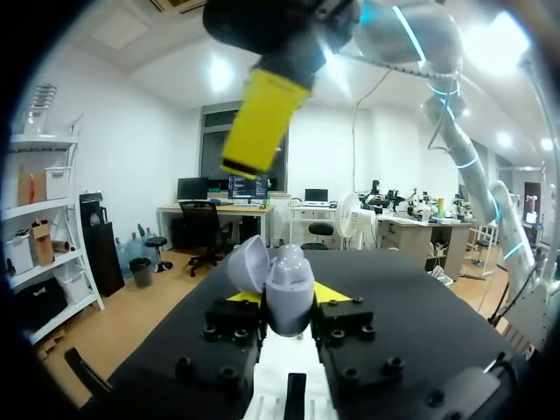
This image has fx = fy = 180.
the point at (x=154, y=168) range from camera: 2.10 metres
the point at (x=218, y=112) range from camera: 2.93 metres
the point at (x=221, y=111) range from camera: 2.86 metres
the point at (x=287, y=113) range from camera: 0.07 metres
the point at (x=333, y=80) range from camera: 2.00 metres
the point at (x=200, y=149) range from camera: 3.08 metres
